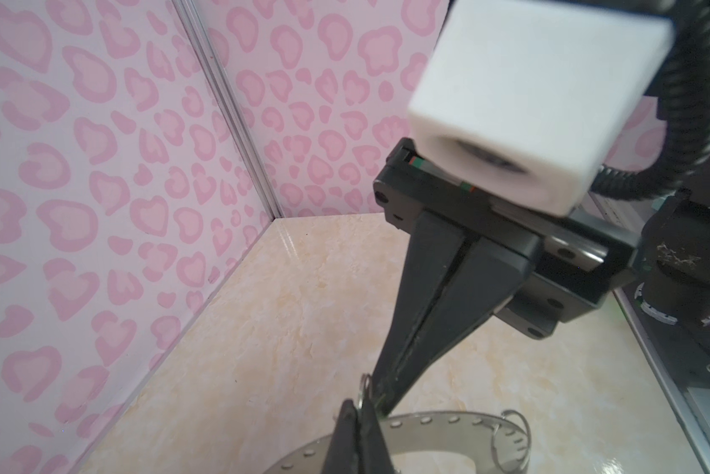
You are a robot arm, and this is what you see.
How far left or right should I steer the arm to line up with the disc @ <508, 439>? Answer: Best guess: 5.5 cm to the right.
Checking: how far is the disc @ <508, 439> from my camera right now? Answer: About 10.3 cm.
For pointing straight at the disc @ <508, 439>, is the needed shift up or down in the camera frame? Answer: Head down to aim at the disc @ <508, 439>.
